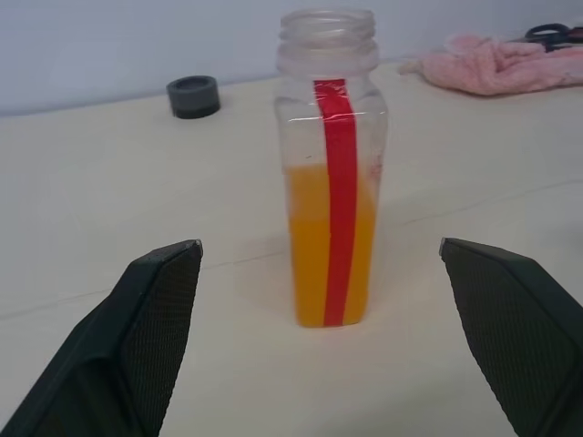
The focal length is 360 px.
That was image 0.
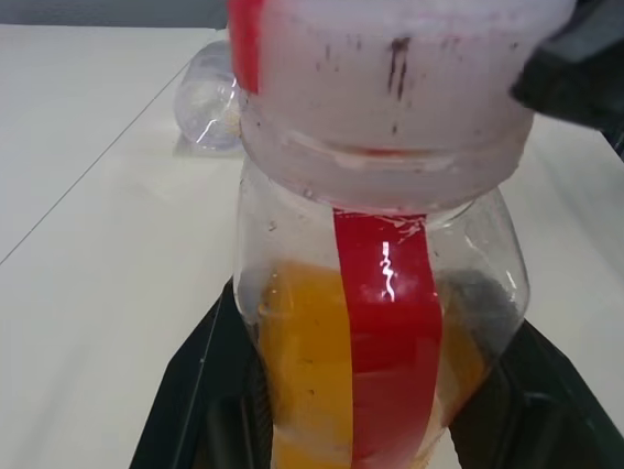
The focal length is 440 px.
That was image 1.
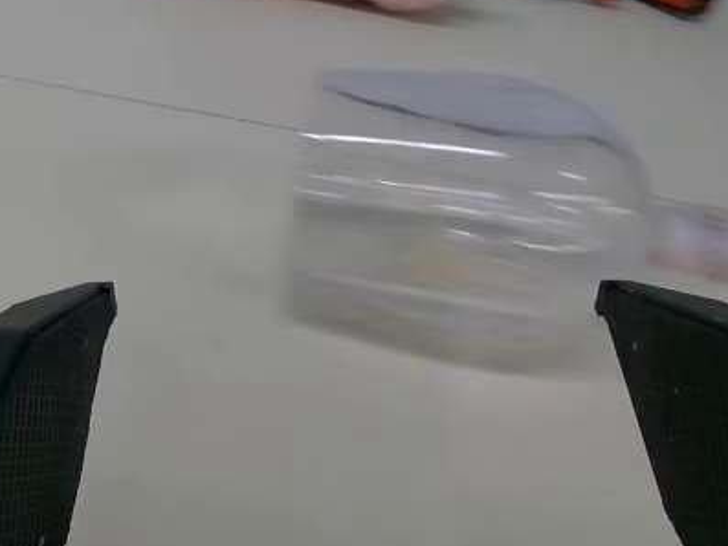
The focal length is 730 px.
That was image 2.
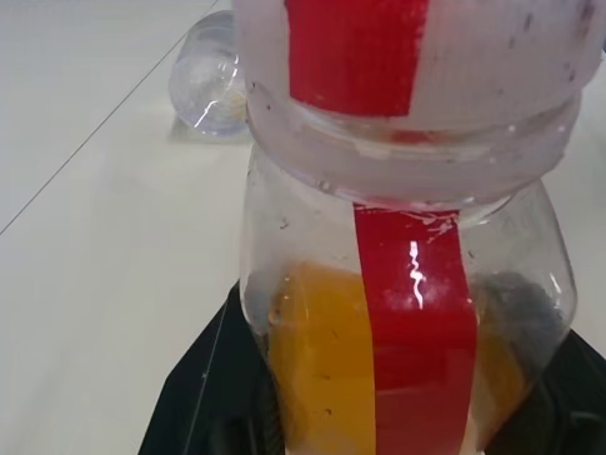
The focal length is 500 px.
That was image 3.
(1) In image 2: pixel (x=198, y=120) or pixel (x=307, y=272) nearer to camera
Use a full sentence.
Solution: Between pixel (x=198, y=120) and pixel (x=307, y=272), the one more in the foreground is pixel (x=307, y=272).
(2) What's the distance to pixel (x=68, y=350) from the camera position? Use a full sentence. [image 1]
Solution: From where the picture was taken, pixel (x=68, y=350) is about 8.0 in away.
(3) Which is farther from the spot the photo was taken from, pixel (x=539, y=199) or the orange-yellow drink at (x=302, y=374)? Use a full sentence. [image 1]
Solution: Between the orange-yellow drink at (x=302, y=374) and pixel (x=539, y=199), the one that lies farther from the camera is pixel (x=539, y=199).
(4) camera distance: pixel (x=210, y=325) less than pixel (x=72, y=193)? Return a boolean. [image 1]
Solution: True
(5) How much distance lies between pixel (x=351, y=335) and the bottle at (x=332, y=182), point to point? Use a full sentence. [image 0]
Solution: The segment joining pixel (x=351, y=335) and the bottle at (x=332, y=182) has a length of 3.9 in.
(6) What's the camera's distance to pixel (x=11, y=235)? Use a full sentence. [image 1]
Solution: Relative to the camera, pixel (x=11, y=235) sits at a depth of 10.4 in.
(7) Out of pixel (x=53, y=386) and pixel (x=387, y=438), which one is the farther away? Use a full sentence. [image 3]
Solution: Between pixel (x=53, y=386) and pixel (x=387, y=438), the greater distance from the camera belongs to pixel (x=53, y=386).
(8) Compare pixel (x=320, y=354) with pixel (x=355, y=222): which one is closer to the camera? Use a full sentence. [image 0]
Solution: Of pixel (x=320, y=354) and pixel (x=355, y=222), the shallower in depth is pixel (x=355, y=222).
